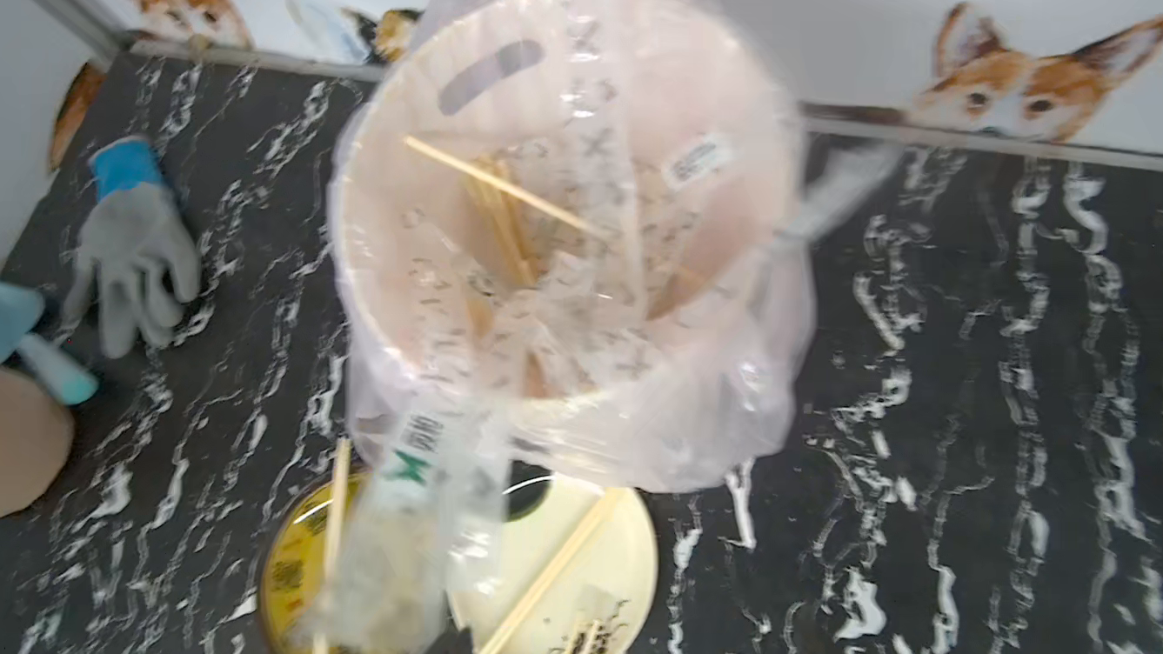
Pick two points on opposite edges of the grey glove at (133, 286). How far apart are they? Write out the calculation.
Physical size: about 15.8 cm
Edges: (116, 357), (158, 184)
Apparent size = sqrt((158 - 116)^2 + (357 - 184)^2) = 178 px
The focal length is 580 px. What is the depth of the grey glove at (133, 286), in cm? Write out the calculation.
Depth = focal length * physical size / apparent size = 580 * 15.8 / 178 = 51.5 cm
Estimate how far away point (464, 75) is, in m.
0.28
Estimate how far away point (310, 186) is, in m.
0.56
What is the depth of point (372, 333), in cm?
22.8
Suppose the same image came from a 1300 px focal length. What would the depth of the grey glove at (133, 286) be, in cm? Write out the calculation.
Depth = focal length * physical size / apparent size = 1300 * 15.8 / 178 = 115.4 cm
